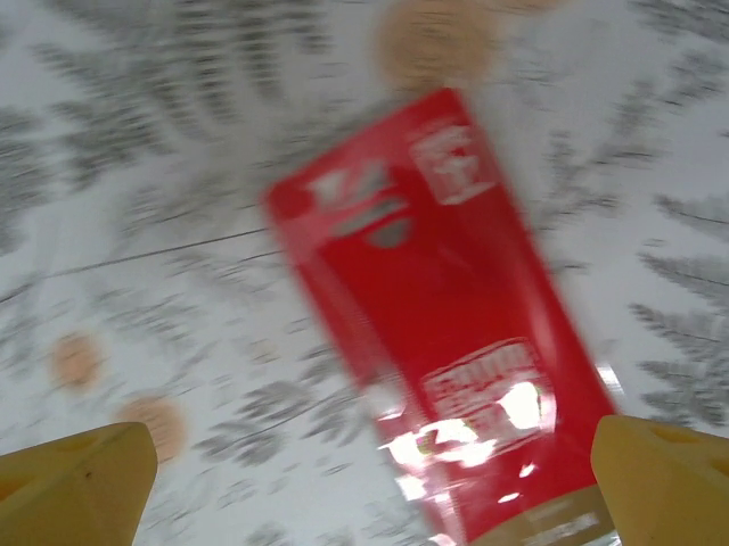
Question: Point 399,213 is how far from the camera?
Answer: 5.8 inches.

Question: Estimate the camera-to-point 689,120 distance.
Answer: 5.8 inches.

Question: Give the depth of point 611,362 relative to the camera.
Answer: 6.1 inches.

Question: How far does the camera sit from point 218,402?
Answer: 6.6 inches.

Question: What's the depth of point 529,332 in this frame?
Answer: 5.9 inches.

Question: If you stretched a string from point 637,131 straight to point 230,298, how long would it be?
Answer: 6.0 inches.

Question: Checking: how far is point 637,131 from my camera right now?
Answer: 5.8 inches.

